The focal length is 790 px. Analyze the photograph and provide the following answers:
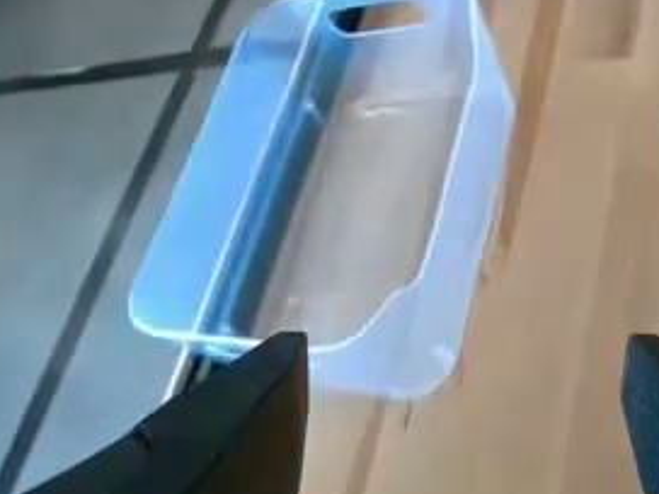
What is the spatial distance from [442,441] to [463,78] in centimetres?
21.0

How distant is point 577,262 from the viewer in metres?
0.354

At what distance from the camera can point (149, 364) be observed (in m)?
1.771

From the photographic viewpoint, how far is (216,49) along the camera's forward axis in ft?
7.468

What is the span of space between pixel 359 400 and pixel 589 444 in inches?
4.53

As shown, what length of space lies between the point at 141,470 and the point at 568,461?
0.913 feet

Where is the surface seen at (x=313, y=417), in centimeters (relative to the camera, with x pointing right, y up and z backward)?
(-0.7, -8.4, -39.1)

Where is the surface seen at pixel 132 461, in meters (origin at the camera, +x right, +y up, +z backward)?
(-0.017, -0.019, -0.071)

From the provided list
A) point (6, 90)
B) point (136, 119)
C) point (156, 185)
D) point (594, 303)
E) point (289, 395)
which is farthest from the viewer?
point (6, 90)

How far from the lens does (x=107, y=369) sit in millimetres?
1843

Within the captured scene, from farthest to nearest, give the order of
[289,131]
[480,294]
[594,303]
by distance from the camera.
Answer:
[289,131] > [480,294] > [594,303]

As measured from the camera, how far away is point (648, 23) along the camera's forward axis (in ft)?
1.308

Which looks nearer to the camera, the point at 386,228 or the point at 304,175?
the point at 386,228

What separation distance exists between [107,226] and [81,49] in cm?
92.1

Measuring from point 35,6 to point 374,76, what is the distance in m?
2.994

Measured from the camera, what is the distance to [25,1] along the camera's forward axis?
3.192m

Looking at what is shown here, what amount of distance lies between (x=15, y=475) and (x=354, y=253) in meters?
1.656

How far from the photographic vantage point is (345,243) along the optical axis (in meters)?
0.434

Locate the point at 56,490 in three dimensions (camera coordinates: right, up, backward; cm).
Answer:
(-2.2, -2.0, -6.7)

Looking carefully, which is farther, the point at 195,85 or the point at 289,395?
the point at 195,85

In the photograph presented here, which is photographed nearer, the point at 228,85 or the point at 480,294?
the point at 480,294

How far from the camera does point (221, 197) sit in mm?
425

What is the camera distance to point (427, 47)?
47.4cm
